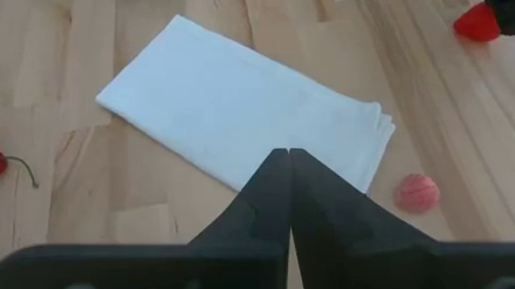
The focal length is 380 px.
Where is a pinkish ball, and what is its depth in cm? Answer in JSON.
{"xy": [417, 192], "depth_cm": 27.4}
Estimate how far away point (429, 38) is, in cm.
37.3
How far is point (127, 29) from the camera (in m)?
0.391
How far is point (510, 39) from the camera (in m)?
0.370
